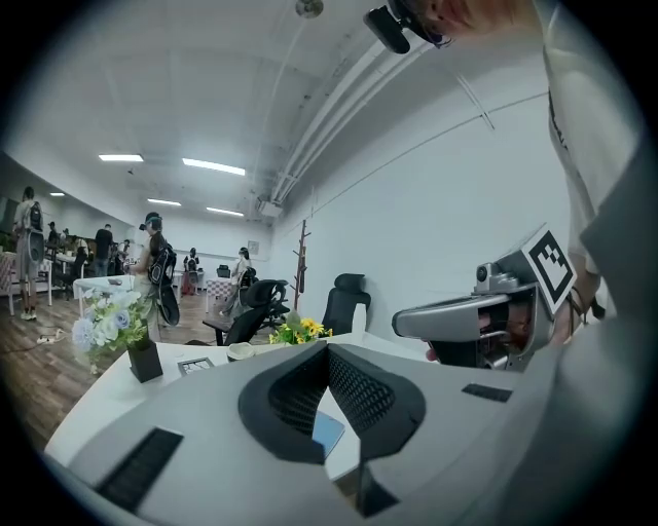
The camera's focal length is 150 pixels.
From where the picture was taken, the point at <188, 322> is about 2.229 meters away.
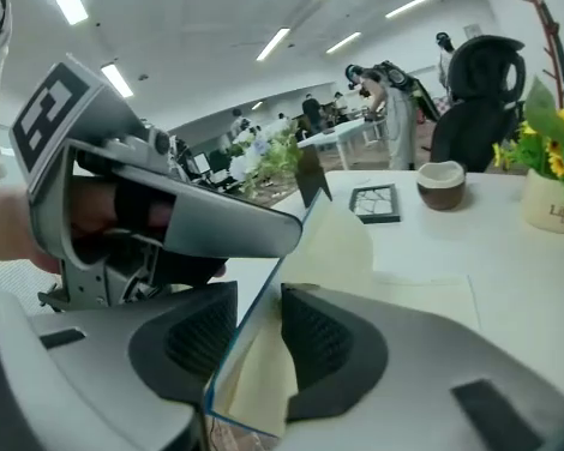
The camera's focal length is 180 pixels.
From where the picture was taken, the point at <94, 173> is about 0.056 meters away.
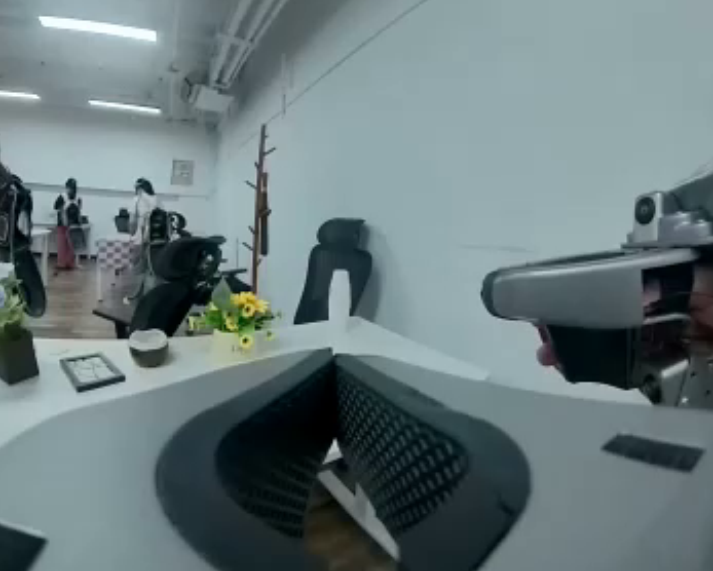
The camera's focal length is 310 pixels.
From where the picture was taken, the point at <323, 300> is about 1.589 meters away.
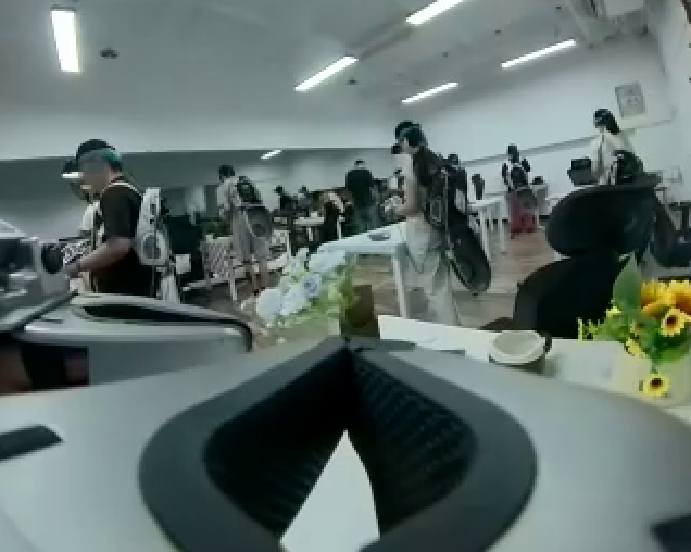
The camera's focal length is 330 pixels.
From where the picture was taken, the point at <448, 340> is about 0.757 meters away.
